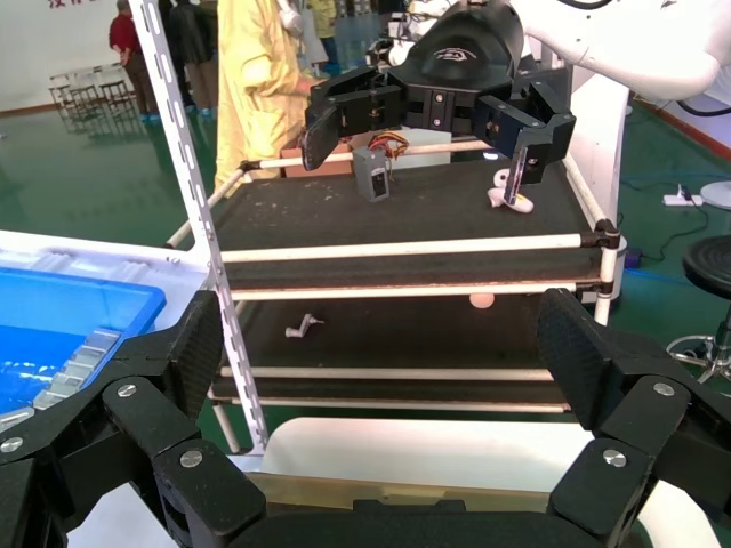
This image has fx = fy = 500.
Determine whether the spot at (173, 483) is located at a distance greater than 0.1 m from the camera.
Nope
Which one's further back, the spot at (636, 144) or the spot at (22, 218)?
The spot at (636, 144)
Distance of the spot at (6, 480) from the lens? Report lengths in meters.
~0.08 m
